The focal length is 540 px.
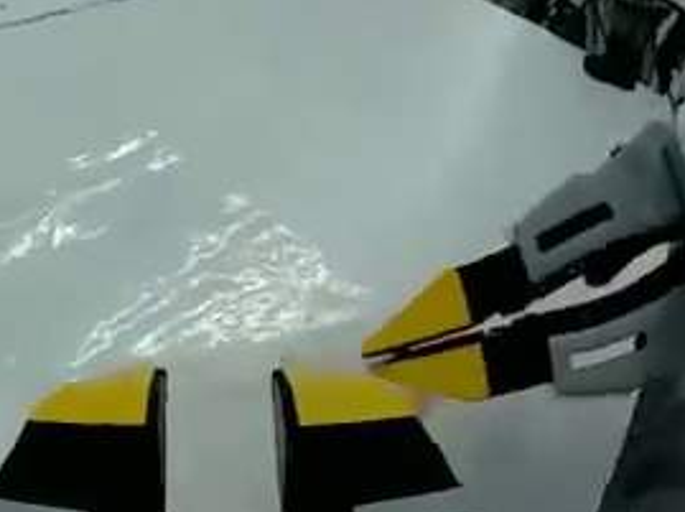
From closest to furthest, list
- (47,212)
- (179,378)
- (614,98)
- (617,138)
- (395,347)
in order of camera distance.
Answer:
(395,347)
(179,378)
(47,212)
(617,138)
(614,98)

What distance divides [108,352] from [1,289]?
0.218 ft

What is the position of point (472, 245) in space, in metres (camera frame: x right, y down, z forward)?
(0.088, -0.004, 0.361)

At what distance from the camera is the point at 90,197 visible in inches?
11.57

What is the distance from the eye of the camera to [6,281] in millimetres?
236

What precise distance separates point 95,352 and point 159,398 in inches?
6.02

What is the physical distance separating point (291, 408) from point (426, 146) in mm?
362

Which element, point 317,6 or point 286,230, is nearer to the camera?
point 286,230

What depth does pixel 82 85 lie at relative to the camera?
1.214 ft

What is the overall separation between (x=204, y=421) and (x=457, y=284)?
0.120 meters

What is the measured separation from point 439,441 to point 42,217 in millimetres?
243

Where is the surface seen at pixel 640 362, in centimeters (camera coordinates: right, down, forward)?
(10.2, 4.1, 16.3)

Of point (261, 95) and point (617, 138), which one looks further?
point (617, 138)

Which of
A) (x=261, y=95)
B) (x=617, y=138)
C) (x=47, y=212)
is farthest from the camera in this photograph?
(x=617, y=138)

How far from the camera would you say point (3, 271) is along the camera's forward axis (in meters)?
0.240

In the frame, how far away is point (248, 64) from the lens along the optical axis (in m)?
0.456

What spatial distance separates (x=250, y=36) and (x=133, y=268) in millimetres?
325

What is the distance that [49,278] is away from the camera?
0.813ft

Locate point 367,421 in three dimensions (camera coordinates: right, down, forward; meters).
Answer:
(0.006, 0.030, 0.097)

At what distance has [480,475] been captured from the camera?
243 mm

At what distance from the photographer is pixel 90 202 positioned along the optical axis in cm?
29.2

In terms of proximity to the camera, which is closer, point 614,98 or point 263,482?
point 263,482

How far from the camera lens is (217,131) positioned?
0.376 metres
